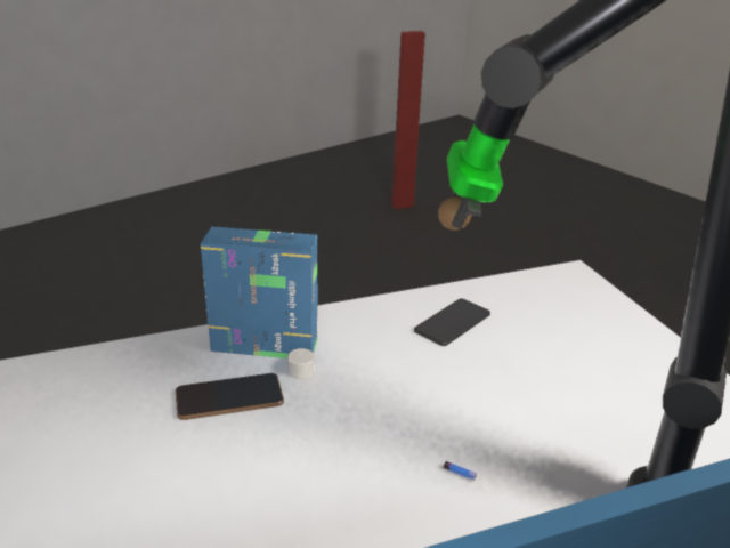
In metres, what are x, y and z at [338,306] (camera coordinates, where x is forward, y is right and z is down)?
(1.325, -0.049, 0.059)

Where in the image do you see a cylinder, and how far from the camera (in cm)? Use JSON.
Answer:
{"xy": [301, 363], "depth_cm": 112.5}

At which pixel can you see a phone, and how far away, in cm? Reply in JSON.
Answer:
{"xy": [452, 322], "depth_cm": 127.6}

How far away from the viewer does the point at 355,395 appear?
1108 mm

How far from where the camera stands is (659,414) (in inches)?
43.01

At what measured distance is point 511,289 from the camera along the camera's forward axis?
1.40 metres

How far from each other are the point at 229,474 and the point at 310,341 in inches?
10.63

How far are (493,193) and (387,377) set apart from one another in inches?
16.97

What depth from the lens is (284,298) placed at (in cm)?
112.6

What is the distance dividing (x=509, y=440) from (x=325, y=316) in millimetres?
409

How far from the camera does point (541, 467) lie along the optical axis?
99.0cm

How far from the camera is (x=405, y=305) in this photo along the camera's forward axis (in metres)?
1.34

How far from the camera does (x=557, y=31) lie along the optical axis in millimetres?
716

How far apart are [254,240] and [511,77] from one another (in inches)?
19.84

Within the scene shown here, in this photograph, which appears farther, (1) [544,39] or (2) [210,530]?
(2) [210,530]

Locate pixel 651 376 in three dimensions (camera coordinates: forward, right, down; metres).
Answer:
(1.175, 0.457, 0.163)

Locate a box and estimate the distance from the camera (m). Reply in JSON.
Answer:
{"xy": [260, 291], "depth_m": 1.125}

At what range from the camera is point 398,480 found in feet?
3.15

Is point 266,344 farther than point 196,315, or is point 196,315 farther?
point 196,315
